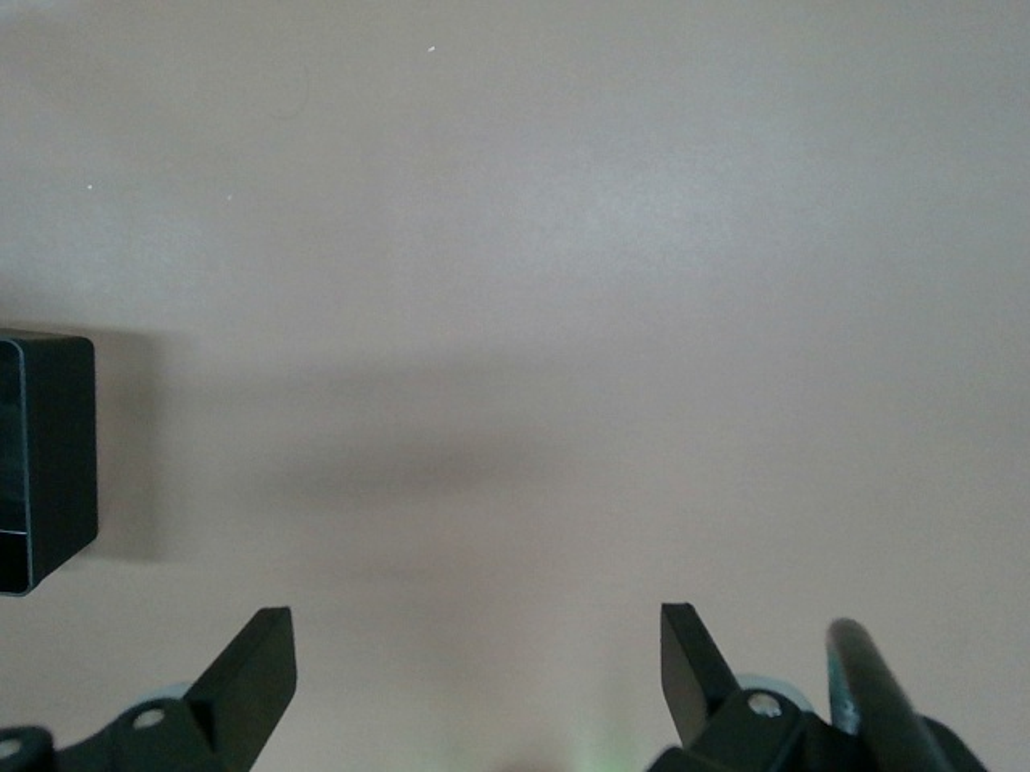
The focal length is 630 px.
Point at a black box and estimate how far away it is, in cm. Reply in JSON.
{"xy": [49, 381], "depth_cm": 56.2}
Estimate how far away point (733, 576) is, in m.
0.657
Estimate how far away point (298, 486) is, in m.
0.657
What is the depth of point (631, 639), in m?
0.674
